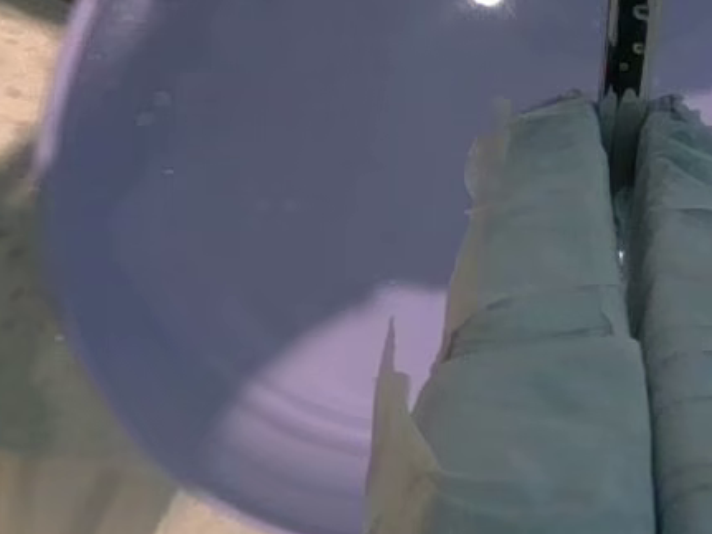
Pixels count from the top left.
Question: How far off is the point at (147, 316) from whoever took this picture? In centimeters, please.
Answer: 23.2 centimeters

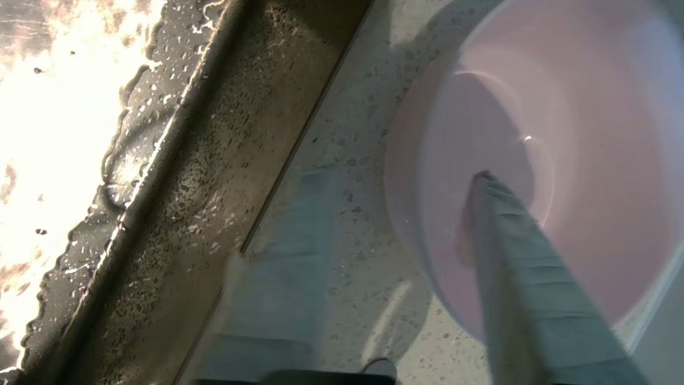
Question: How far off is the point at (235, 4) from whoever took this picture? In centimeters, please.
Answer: 31.8 centimeters

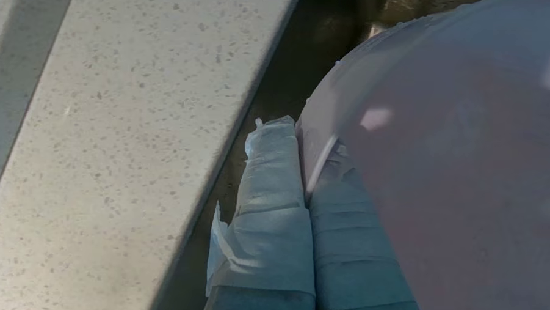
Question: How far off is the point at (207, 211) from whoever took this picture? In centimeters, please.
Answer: 26.6 centimeters

